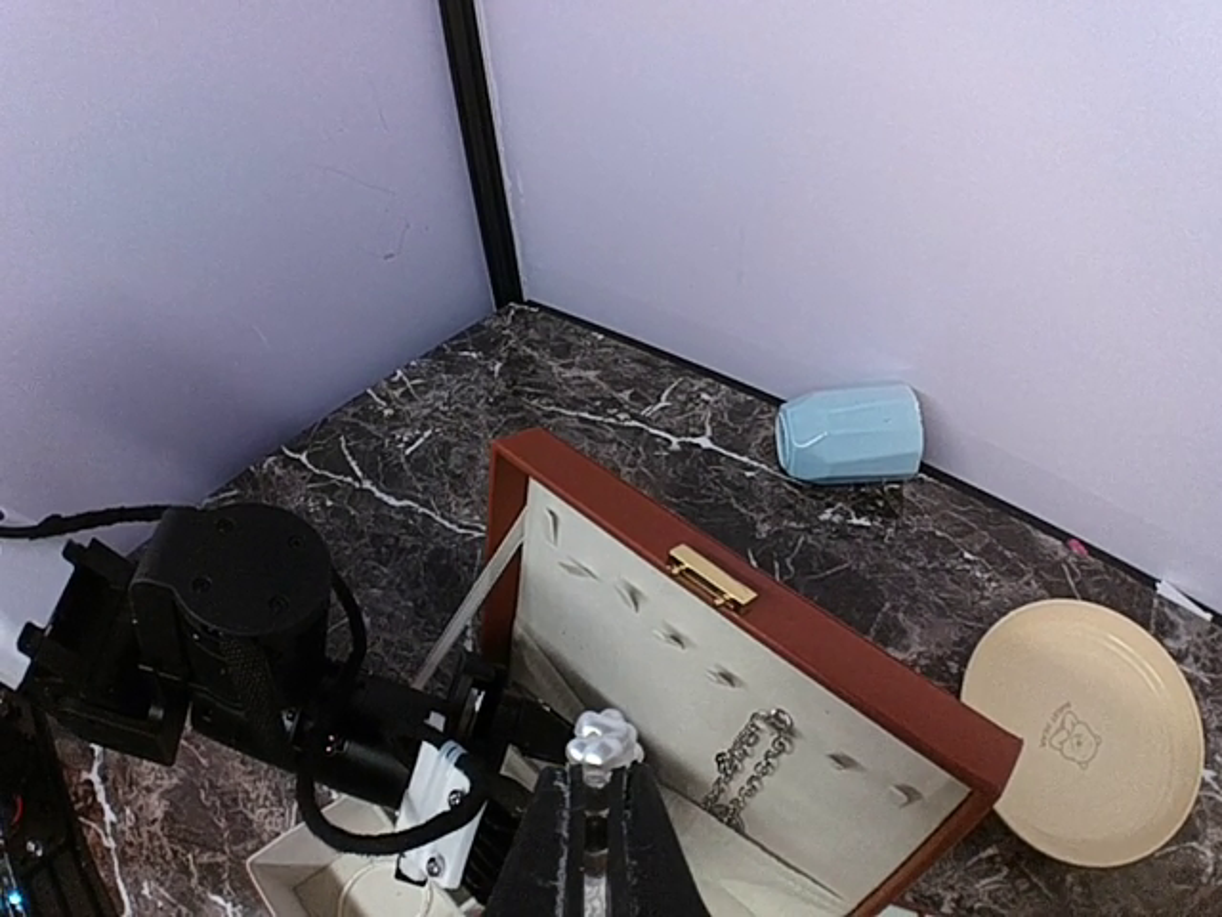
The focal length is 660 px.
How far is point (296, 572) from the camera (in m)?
0.201
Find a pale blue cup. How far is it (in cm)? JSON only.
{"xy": [842, 434], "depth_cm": 48.7}
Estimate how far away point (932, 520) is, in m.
0.494
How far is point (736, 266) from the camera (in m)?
0.597
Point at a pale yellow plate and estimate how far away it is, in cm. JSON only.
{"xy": [1062, 673], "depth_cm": 36.4}
